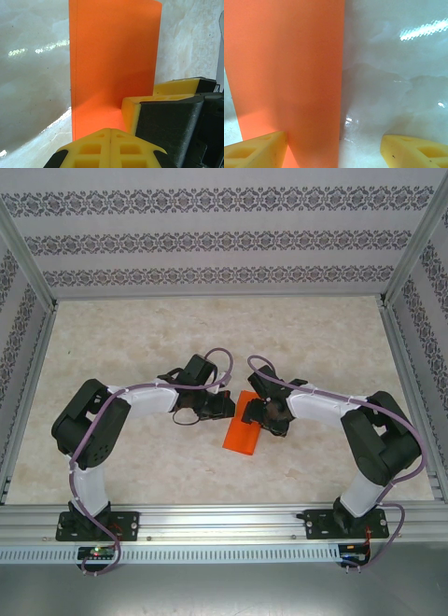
the orange paper @ (287, 69) z distance from camera (cm) = 7.9
distance from camera to the point at (376, 136) (cm) = 8.5
estimated 3D distance, the point at (237, 122) to the orange paper @ (287, 69) (cm) = 6.7
deeper object, the point at (274, 143) vs the point at (261, 125) = point at (261, 125)
the point at (237, 122) compared to the point at (367, 49), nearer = point at (367, 49)
